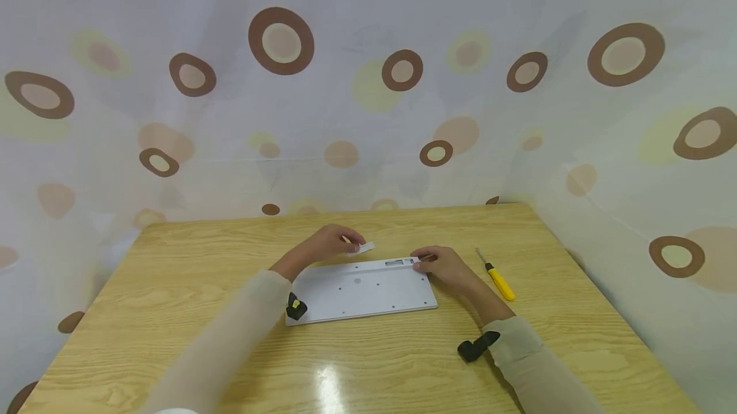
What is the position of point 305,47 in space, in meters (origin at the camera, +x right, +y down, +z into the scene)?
(-0.092, -0.291, 0.465)

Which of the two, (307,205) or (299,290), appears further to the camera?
(307,205)

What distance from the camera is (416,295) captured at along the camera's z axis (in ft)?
1.798

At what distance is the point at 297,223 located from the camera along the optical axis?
722 mm

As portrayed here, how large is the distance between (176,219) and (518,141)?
0.836 meters

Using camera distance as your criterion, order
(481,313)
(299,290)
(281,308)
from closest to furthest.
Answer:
(281,308) < (481,313) < (299,290)

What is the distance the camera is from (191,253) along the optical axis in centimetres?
65.0

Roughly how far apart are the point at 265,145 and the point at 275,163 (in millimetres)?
51

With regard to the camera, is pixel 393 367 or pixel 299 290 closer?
pixel 393 367

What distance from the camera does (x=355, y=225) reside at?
2.340ft

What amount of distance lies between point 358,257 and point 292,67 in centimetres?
41.8

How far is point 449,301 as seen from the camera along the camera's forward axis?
0.543m

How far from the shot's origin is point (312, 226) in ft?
2.362

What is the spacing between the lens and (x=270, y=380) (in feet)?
1.472

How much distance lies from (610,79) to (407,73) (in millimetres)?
346

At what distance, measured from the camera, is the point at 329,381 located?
438 mm

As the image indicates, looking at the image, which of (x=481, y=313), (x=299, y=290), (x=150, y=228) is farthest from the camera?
(x=150, y=228)

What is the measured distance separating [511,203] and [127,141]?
2.921ft

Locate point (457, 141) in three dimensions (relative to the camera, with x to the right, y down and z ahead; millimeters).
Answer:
(209, -162, 623)

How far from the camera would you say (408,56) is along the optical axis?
0.491 m

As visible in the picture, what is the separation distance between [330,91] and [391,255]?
393 mm

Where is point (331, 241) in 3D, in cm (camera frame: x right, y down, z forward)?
(-5.5, 6.9, 52.6)

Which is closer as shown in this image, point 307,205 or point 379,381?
point 379,381
